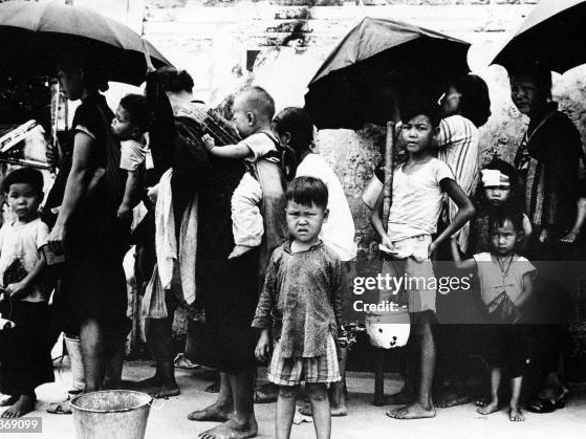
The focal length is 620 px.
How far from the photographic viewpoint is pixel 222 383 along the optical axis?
365 cm

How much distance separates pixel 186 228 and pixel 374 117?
166cm

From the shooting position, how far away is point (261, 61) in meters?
4.78

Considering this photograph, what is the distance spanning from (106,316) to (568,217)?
298cm

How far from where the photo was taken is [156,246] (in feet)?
12.1

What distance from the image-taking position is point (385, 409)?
3947 mm

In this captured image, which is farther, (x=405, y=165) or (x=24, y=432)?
(x=405, y=165)

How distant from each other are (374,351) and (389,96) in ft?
5.74

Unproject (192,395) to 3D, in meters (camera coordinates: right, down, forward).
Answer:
(-0.68, 1.19, 4.16)

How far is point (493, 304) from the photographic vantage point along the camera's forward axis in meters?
4.06

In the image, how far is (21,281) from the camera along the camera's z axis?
150 inches

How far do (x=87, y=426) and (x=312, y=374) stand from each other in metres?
1.07

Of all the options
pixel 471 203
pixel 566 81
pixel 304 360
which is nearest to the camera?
pixel 304 360

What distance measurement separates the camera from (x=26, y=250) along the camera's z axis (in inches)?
153

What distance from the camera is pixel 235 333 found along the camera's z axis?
3337 mm

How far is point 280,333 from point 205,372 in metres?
1.87

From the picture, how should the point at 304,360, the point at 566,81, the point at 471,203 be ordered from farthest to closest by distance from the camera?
1. the point at 566,81
2. the point at 471,203
3. the point at 304,360

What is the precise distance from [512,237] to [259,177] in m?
1.71

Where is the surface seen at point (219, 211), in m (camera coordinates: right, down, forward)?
(-0.41, -0.05, 3.44)

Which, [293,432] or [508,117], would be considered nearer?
[293,432]

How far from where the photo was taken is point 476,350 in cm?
421

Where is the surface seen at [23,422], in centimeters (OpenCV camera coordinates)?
(-151, 114, 344)
